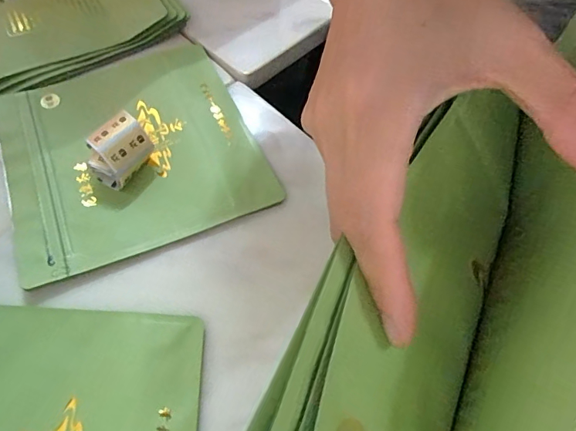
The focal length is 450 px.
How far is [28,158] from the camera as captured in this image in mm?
401

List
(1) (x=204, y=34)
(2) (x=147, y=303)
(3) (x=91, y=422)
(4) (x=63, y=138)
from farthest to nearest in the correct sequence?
(1) (x=204, y=34) > (4) (x=63, y=138) > (2) (x=147, y=303) > (3) (x=91, y=422)

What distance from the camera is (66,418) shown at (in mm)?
319

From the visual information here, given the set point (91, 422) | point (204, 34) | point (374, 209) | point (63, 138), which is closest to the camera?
point (374, 209)

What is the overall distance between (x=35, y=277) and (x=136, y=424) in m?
0.138

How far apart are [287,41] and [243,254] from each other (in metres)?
0.269

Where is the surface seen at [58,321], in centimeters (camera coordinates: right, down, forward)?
(-18.1, 8.4, 34.3)

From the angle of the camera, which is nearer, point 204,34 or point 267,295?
point 267,295

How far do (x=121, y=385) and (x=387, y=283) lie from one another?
250 mm

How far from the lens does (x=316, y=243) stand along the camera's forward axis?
0.405 metres

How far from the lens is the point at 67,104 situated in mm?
441

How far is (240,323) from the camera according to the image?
0.368m

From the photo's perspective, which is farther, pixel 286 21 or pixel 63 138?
pixel 286 21

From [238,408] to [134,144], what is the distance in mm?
229

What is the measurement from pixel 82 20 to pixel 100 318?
372 mm

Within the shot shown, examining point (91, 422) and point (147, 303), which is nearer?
point (91, 422)

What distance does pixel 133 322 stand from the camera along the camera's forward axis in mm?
350

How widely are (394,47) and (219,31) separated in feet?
1.392

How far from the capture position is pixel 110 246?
37.4 cm

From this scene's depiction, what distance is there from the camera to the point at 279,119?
1.557ft

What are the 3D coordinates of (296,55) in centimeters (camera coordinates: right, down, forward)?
(0.9, -19.4, 54.3)

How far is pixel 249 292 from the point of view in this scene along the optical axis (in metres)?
0.382

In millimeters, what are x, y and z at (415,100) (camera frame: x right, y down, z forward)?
(41, -38, 154)
